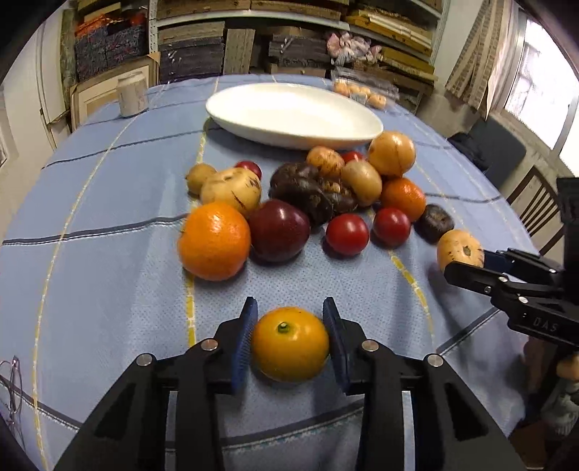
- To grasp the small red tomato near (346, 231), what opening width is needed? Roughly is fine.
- 31 mm
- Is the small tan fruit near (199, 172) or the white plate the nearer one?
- The small tan fruit
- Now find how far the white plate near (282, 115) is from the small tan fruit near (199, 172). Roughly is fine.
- 203 mm
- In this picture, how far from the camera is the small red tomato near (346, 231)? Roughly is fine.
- 150 mm
